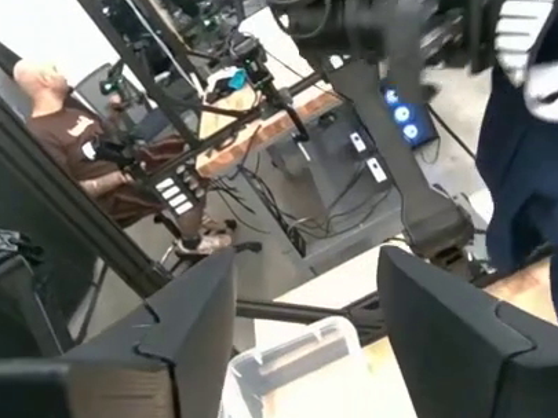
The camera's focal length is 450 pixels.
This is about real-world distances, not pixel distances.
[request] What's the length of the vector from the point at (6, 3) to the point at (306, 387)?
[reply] 12.2 feet.
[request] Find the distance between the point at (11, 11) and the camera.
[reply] 10.6 feet.
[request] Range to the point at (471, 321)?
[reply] 0.2 feet.
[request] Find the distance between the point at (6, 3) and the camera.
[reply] 10.5 feet.
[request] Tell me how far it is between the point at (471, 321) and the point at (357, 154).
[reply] 7.5 feet.
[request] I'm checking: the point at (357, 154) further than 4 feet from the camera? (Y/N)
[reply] Y.
